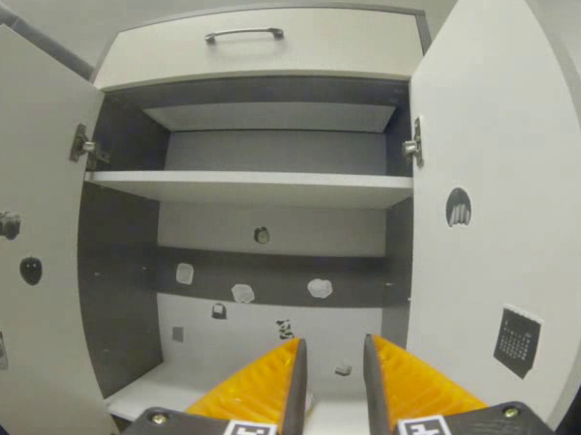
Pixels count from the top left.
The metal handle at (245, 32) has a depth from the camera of 372 mm.
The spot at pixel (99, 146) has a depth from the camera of 426 mm.
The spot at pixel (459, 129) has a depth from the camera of 220 mm.
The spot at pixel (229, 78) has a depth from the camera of 388 mm.
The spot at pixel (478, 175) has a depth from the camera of 192 mm.
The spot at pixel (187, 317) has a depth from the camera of 643 mm.
